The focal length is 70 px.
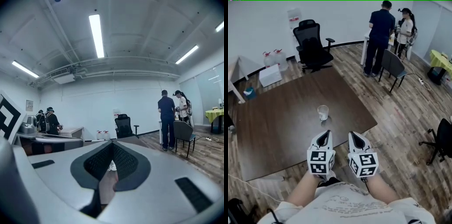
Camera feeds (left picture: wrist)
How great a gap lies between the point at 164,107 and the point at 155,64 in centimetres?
318.2

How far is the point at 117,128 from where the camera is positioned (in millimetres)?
1872

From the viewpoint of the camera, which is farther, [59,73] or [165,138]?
[59,73]

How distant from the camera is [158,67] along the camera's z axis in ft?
9.42

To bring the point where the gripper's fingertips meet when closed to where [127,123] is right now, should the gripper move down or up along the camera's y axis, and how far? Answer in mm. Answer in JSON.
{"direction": "down", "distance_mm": 328}

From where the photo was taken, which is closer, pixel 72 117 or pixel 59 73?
pixel 59 73

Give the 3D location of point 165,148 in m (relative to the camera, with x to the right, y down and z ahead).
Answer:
(1.470, 1.021, 1.371)

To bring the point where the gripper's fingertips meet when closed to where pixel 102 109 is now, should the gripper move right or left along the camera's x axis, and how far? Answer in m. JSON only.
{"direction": "left", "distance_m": 0.398}

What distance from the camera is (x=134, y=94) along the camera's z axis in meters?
3.02

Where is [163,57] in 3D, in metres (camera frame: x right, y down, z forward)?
(2.850, -3.004, 2.430)

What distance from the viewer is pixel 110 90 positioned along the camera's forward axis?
303.5 centimetres

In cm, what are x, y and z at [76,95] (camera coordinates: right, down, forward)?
(-177.2, -80.9, 299.9)

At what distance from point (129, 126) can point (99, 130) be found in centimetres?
142.6

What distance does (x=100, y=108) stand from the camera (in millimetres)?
2957

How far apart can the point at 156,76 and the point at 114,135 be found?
393.5 centimetres

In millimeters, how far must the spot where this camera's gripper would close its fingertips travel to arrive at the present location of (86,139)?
3256

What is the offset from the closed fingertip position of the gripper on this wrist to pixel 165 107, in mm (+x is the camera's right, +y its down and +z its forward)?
(1354, -148, 1285)

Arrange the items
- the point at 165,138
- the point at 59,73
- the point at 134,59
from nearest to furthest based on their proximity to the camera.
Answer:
1. the point at 165,138
2. the point at 59,73
3. the point at 134,59

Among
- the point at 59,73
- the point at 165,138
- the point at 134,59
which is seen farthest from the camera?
the point at 134,59

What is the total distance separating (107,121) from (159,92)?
3.19 metres

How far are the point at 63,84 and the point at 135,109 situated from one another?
400.9cm

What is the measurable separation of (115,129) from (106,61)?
2.87m

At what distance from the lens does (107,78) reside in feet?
10.12

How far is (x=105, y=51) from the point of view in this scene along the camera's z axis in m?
1.94

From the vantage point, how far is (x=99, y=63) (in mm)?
2473

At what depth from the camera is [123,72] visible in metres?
2.60

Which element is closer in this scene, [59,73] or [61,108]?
[59,73]
